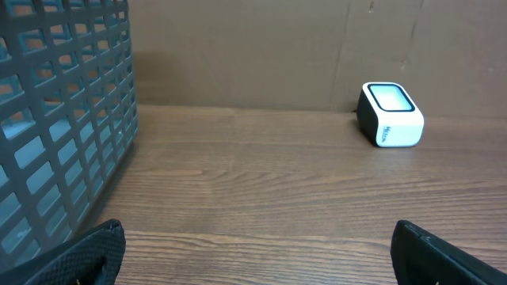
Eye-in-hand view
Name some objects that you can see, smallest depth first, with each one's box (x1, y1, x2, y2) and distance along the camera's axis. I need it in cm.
blue plastic basket: [0, 0, 139, 272]; 22.2 cm
white and black cube device: [356, 82, 424, 147]; 45.6 cm

